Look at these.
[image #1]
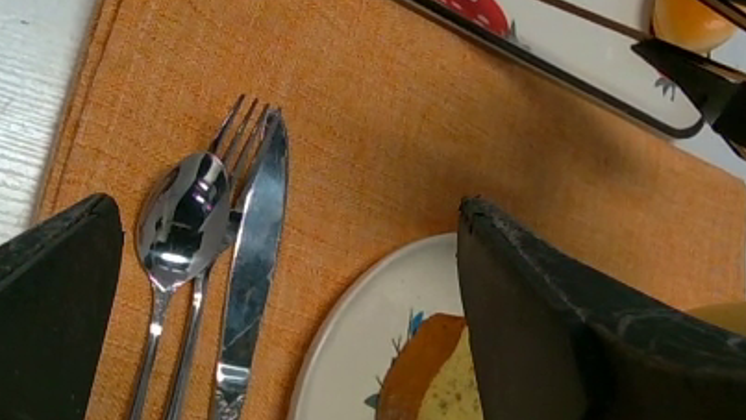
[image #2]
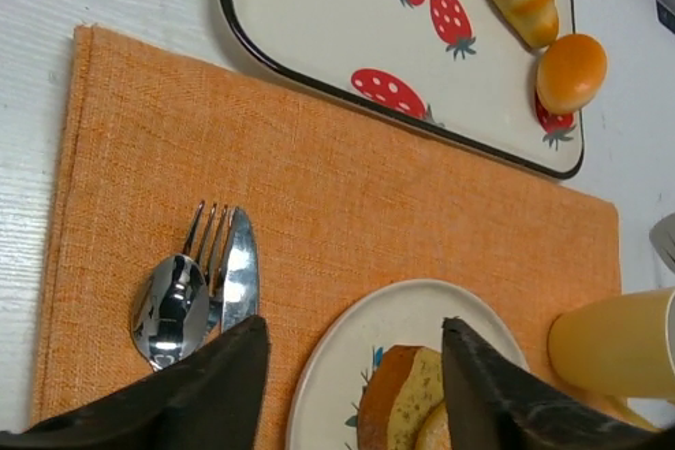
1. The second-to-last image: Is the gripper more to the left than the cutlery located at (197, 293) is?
Nope.
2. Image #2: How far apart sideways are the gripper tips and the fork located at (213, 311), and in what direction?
7.5 centimeters left.
